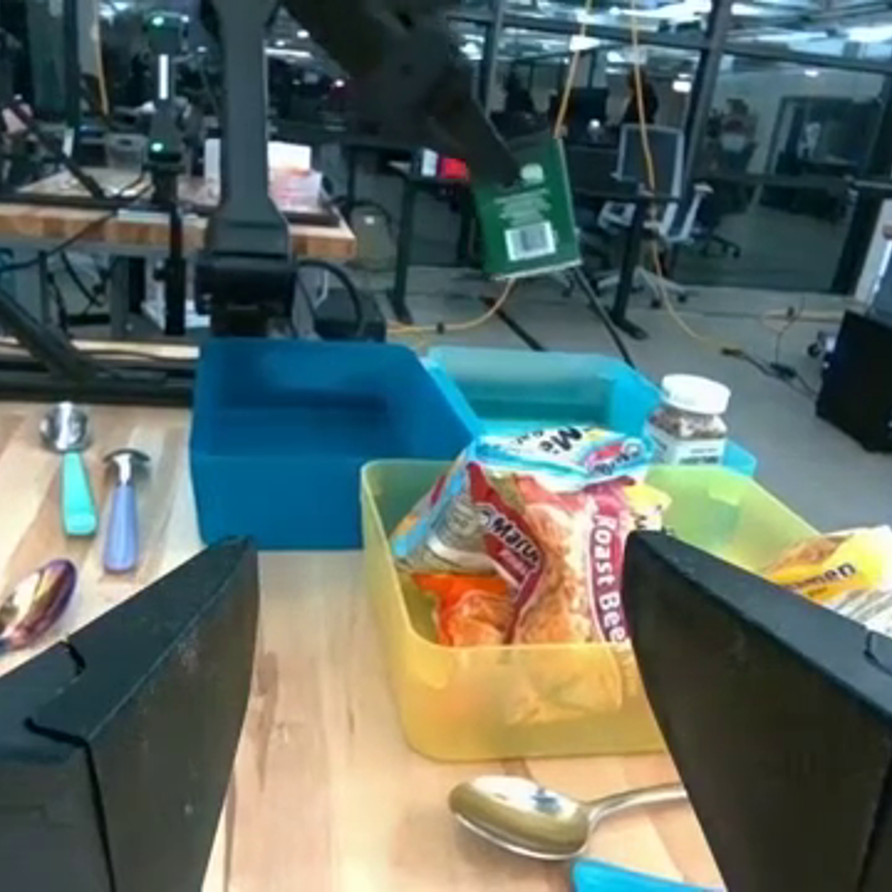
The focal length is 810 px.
What direction, left or right, puts the gripper in line with the metal spoon at (526, 818)? Answer in JSON.
Answer: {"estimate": "right"}
Still short of the metal spoon at (526, 818) after the jaws advance 94 millimeters straight ahead? Answer in JSON.
Answer: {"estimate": true}
Please tell me how far I should go up or down in the tool frame to center on the metal spoon at (526, 818). (in millimeters) Answer in JSON. Positive means up.
Answer: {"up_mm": -192}
